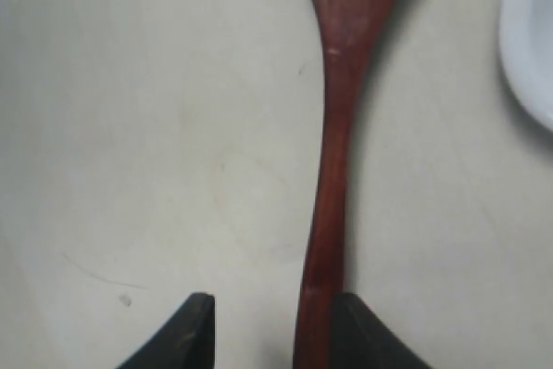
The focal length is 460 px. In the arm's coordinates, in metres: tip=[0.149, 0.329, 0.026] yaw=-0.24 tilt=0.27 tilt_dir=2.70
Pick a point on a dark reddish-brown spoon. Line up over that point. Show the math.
Dark reddish-brown spoon: pixel (350, 23)
Spot straight below the gripper: (296, 279)
Offset right in the image ≈ 0.012 m
Offset up in the image ≈ 0.076 m
Image right, in the arm's axes = (cos(yaw), sin(yaw)) = (cos(-0.24), sin(-0.24)) = (0.971, -0.238)
Image up, in the arm's axes = (-sin(yaw), cos(yaw)) = (0.238, 0.971)
Move = offset right × image right + offset up × image up = 0.012 × (0.971, -0.238) + 0.076 × (0.238, 0.971) = (0.030, 0.071) m
New position = tip + move = (0.149, 0.329) + (0.030, 0.071) = (0.179, 0.400) m
Distance to move = √(0.030² + 0.071²) = 0.077 m
Lined up before moving (within 0.02 m)? 0.077 ≥ 0.02, so no
